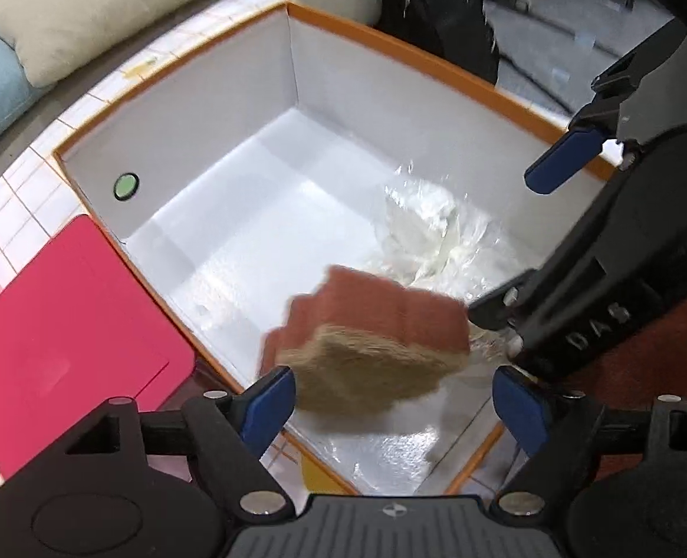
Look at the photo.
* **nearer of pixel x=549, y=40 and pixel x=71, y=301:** pixel x=71, y=301
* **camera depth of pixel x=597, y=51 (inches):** 41.3
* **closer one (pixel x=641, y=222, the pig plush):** not in the image
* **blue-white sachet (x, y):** no blue-white sachet in view
